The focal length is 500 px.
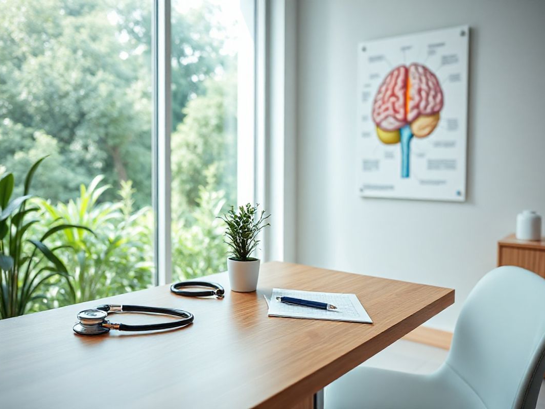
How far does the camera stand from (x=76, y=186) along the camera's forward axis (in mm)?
2542

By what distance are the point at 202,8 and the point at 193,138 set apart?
825 mm

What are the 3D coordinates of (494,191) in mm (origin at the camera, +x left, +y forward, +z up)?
(-1324, 2966, 75)

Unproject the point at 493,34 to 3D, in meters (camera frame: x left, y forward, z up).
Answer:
(-1.30, 2.92, 1.00)

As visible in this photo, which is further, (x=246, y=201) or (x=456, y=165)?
(x=246, y=201)

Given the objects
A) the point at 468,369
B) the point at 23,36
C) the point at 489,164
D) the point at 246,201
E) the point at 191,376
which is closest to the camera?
the point at 191,376

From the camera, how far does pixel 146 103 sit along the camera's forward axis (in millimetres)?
2833

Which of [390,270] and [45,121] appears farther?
[390,270]

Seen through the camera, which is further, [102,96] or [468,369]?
[102,96]

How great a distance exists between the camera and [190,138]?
3.15 metres

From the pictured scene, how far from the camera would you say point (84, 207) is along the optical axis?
2547 millimetres

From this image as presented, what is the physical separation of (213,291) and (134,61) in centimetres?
179

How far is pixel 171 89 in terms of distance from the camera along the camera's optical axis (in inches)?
114

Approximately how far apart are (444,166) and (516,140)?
1.41 ft

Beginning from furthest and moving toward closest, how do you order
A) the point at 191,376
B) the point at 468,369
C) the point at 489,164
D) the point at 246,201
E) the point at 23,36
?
the point at 246,201
the point at 489,164
the point at 23,36
the point at 468,369
the point at 191,376

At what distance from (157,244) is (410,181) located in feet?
5.43

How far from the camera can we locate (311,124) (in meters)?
3.75

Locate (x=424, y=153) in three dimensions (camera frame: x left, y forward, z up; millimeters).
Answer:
(-975, 3181, 325)

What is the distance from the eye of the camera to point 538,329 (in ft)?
3.63

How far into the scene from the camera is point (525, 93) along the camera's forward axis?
9.31ft

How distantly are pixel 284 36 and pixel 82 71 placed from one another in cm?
163

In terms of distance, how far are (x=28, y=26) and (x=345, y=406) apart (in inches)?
83.6

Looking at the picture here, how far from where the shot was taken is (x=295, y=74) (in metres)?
3.79
